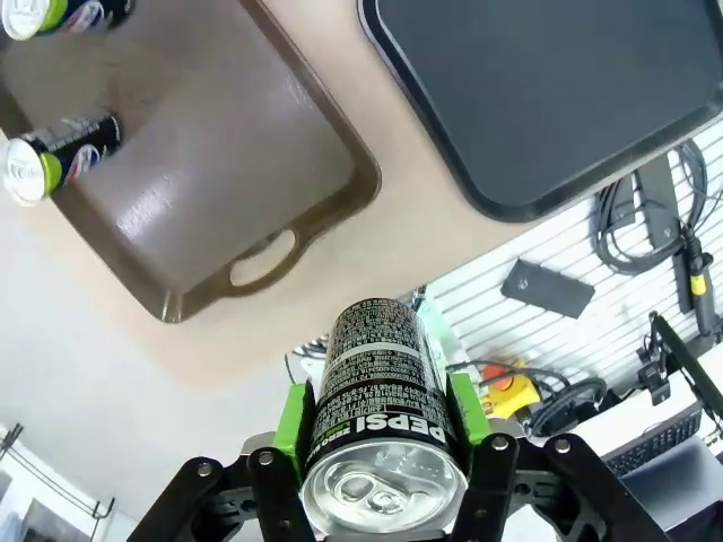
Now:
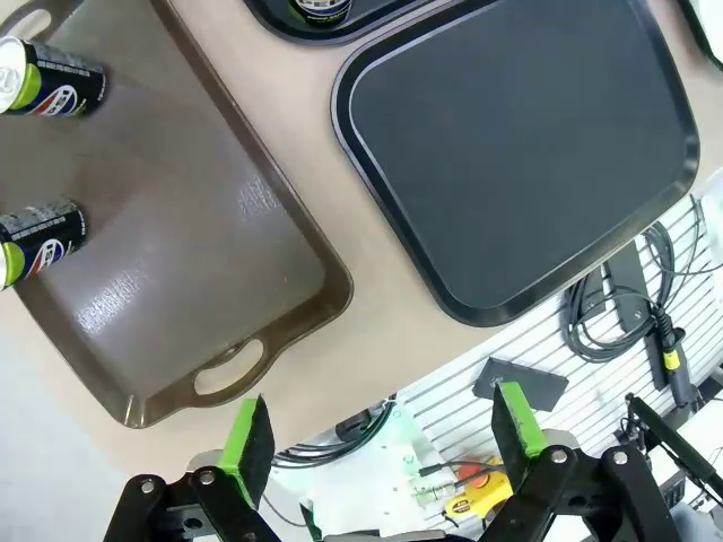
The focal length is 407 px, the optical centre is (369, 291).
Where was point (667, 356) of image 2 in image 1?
[693, 279]
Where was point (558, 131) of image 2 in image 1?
[589, 37]
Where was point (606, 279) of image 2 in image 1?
[636, 191]
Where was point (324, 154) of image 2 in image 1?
[354, 50]
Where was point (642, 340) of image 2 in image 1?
[670, 259]
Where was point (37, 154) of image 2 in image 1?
[68, 70]
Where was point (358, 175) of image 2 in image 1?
[388, 70]
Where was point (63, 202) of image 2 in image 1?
[97, 112]
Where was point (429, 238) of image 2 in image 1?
[458, 133]
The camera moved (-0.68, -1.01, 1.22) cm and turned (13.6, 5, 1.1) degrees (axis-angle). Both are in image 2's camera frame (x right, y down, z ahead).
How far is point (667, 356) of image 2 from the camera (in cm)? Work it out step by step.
Match in image 1: (693, 279)
Lens distortion: too large to triangulate
Depth by eye ≈ 57.9 cm
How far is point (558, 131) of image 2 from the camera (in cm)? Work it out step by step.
Match in image 1: (589, 37)
Lens distortion: too large to triangulate
Depth by eye ≈ 31.5 cm
